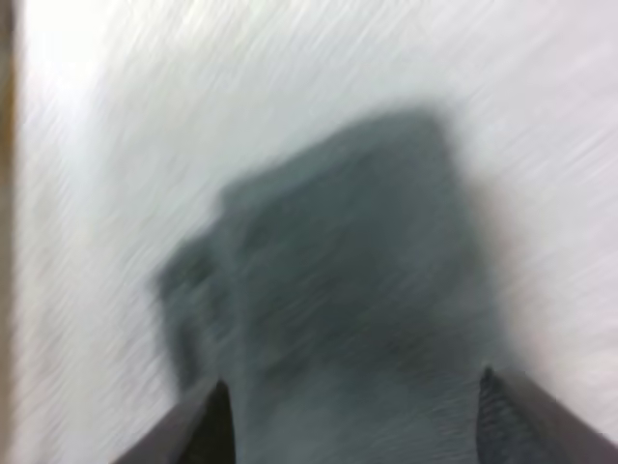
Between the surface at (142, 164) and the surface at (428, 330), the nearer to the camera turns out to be the surface at (428, 330).
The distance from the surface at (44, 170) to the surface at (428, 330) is 20.3 cm.
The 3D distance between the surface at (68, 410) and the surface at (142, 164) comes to 12.4 cm.
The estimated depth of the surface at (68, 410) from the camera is 28.5 cm.
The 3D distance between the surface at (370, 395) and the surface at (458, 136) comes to 12.5 cm.
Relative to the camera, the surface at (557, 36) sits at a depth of 27.0 cm.
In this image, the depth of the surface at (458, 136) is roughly 27.5 cm.
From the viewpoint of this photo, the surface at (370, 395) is 25.8 cm away.
